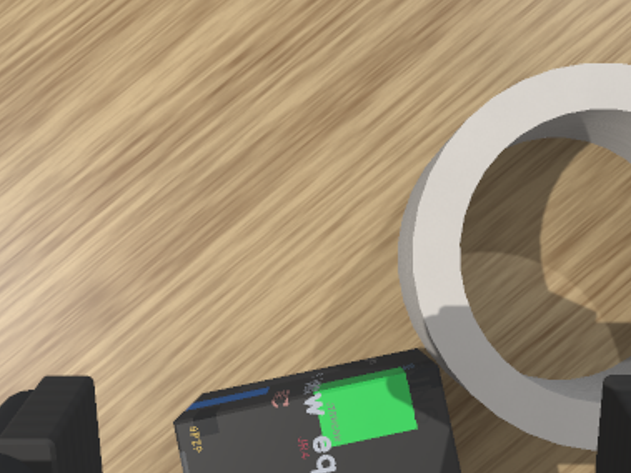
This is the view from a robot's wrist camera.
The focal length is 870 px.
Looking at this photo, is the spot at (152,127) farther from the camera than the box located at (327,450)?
yes

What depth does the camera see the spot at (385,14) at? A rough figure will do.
Maybe 28 centimetres.

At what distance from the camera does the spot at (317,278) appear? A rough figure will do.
Looks like 27 centimetres.

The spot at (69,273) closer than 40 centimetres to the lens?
yes

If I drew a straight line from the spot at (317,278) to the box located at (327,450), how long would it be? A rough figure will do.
Looks like 7 centimetres.

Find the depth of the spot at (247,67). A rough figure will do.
It's roughly 27 centimetres from the lens.

